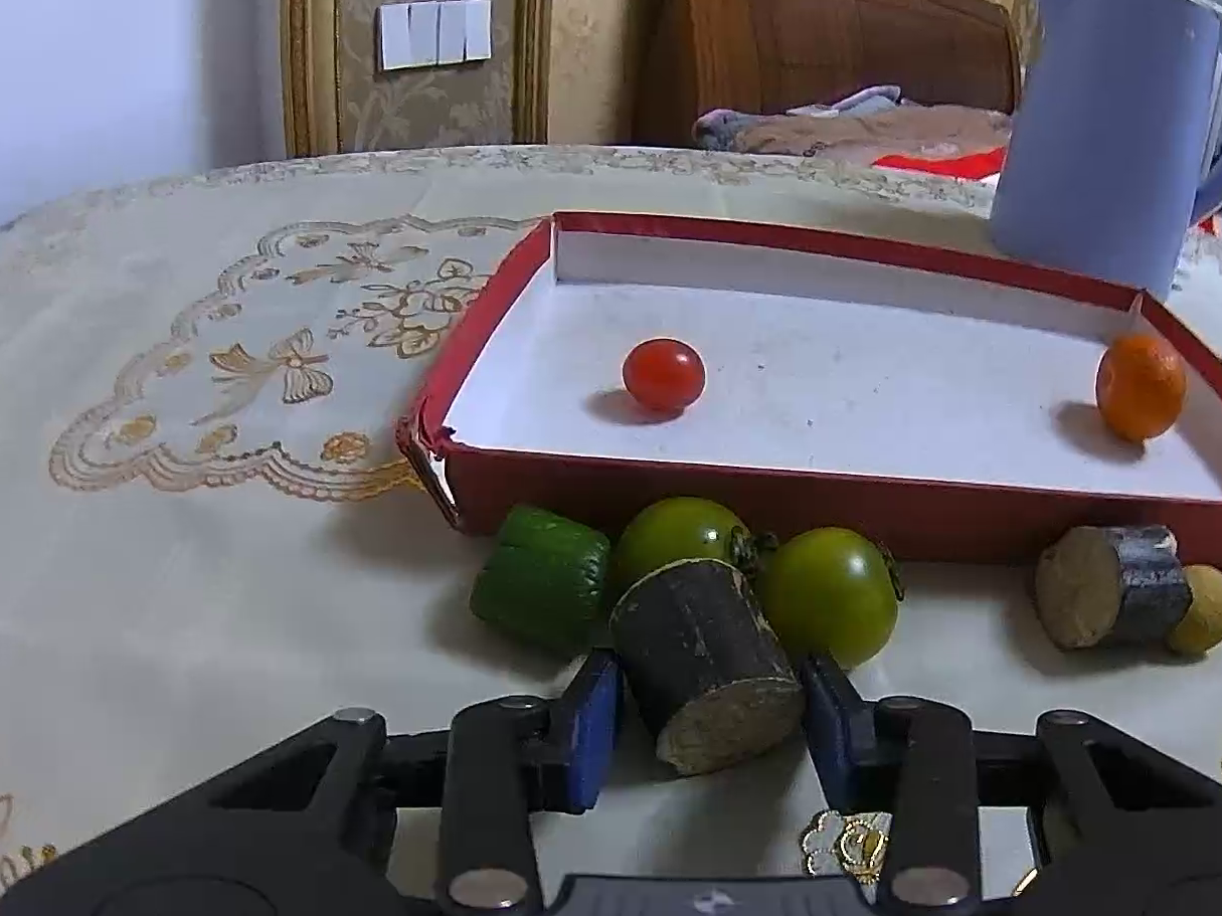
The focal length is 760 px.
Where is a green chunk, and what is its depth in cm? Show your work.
Location: (539, 574)
Opposite edges: (523, 644), (572, 521)
Size in the image = √((572 - 523)² + (644 - 521)²) = 132 px
Real size ≈ 3.2 cm
Distance from the camera = focal length · real size / size in the image = 760 · 3.2 / 132 = 18.4 cm
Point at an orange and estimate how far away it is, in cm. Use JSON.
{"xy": [1141, 385], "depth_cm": 26.7}
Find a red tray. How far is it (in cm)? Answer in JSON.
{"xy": [919, 507], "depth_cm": 20.1}
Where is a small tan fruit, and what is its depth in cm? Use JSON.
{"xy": [1204, 624], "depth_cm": 18.4}
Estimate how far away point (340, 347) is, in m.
0.288
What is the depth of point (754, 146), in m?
1.091
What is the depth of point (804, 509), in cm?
20.2
